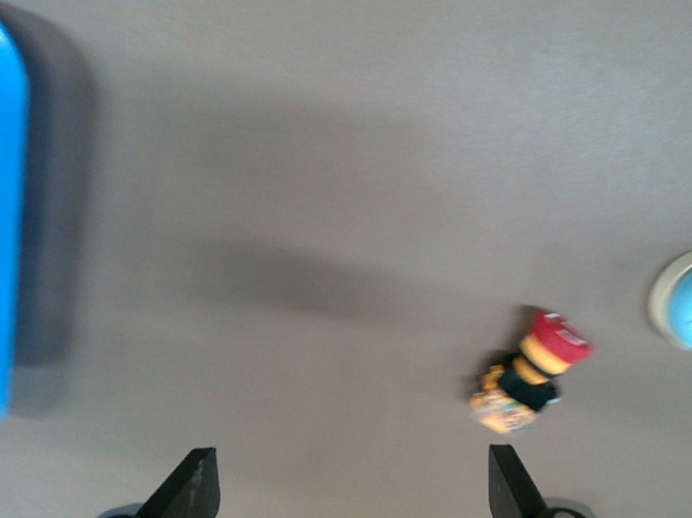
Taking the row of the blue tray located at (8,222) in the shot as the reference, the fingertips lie below it.
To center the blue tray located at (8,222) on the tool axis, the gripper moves 190 mm to the left and 84 mm up.
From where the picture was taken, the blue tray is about 246 mm away.
